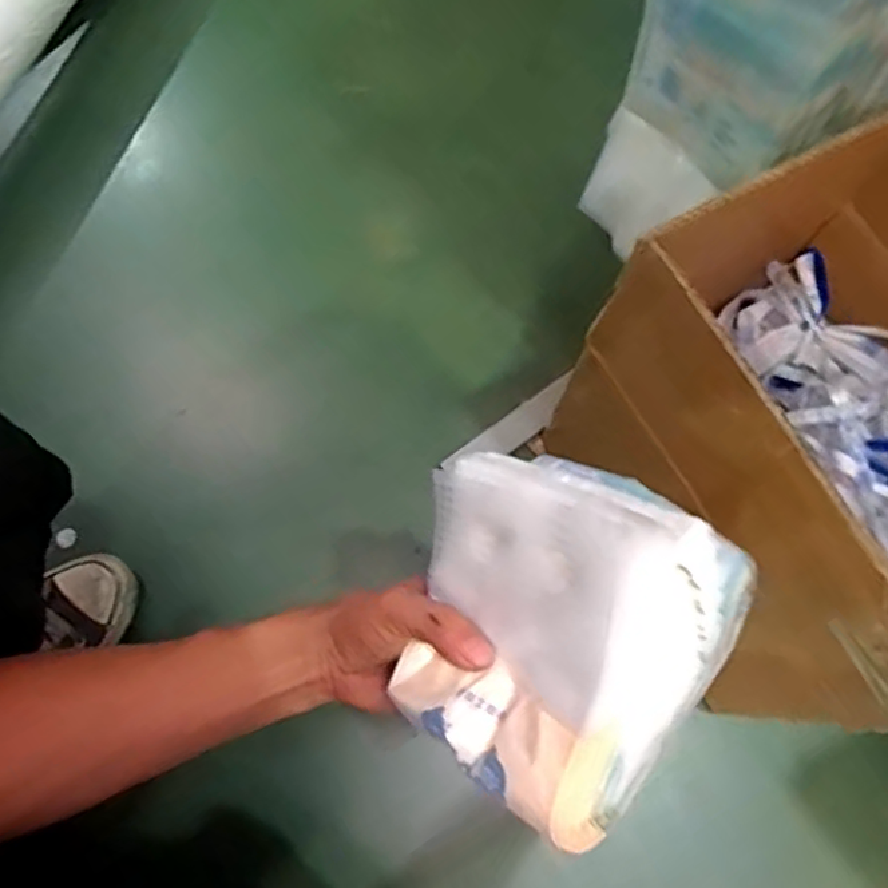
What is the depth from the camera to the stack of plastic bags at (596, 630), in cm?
38.8
